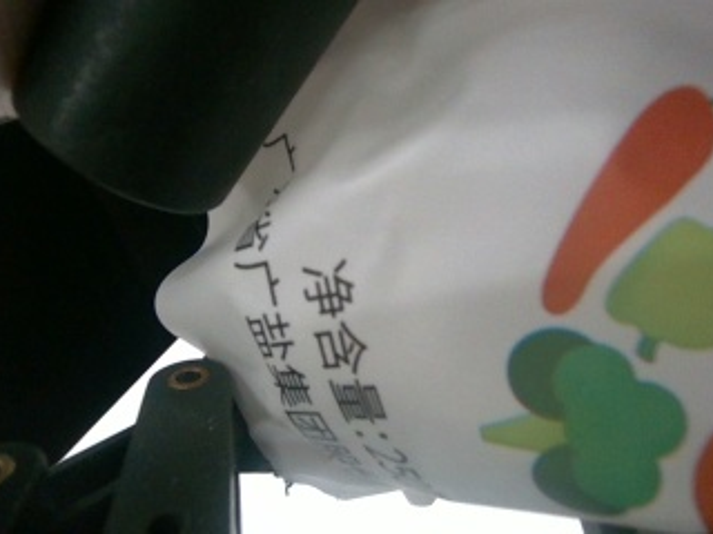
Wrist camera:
- 3D dist the point at (362, 199) to the pouch @ (493, 256) (m): 0.020
- the pouch @ (493, 256) distance to camera (m): 0.056
- the point at (393, 254) depth estimate (m): 0.063
- estimated depth of the point at (558, 70) (m): 0.053
- the point at (413, 261) range from camera (m): 0.062
- range to the point at (72, 481) (m): 0.071
